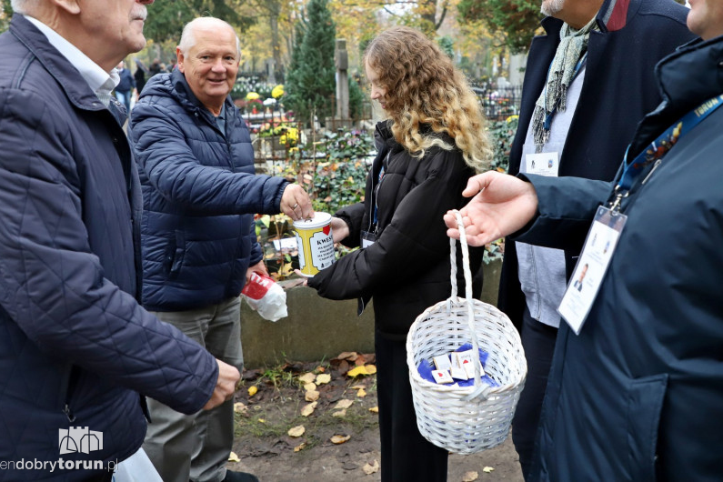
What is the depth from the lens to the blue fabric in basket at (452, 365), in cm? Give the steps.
Opposite edges: (417, 365), (487, 364)
True size across the line of sight ≈ 25.1 cm
Size in pixels = √((487 − 417)² + (365 − 364)²) = 70 px
Focal length ≈ 570 px
Depth = focal length × true size ÷ size in pixels = 570 × 25.1 ÷ 70 = 204.4 cm
